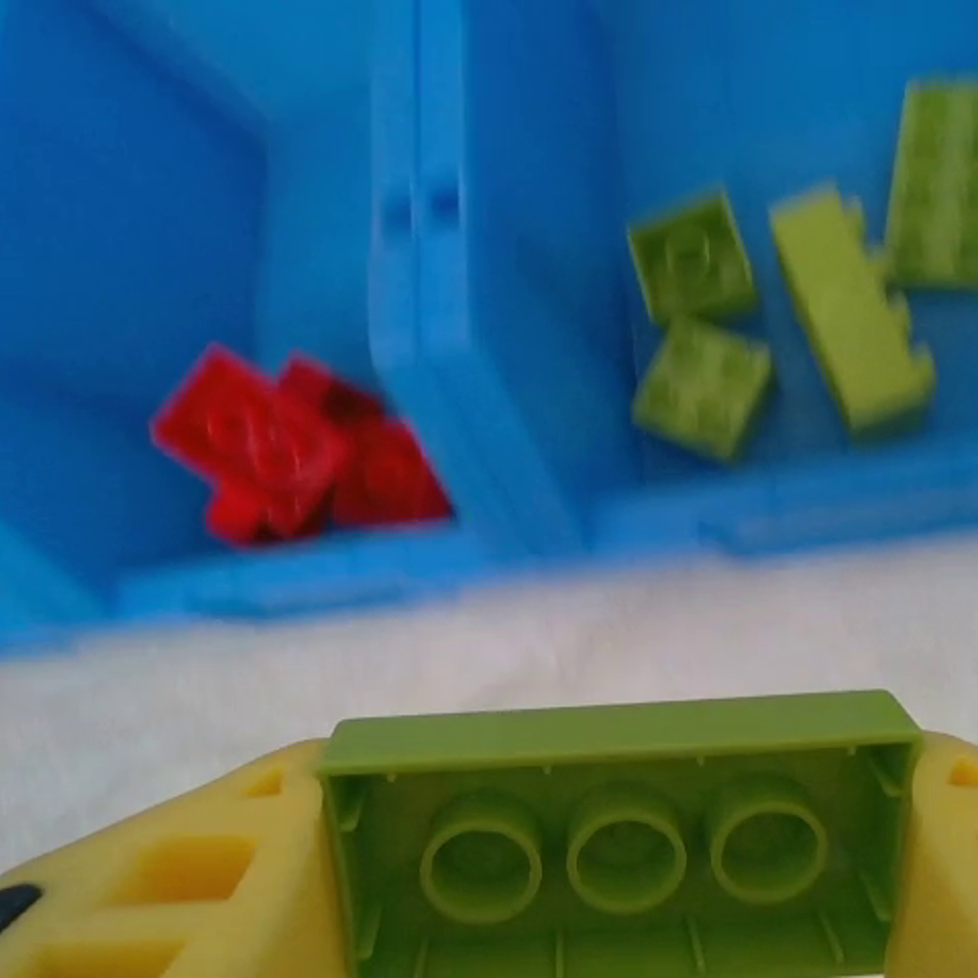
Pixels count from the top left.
Query: If the image were cropped to keep only x < width / 2, would the lime green brick @ (950,194) be cut out?
Result: Yes
Query: Is a small rightward camera yaw a good way to centre the lime green brick @ (950,194)?
Result: Yes
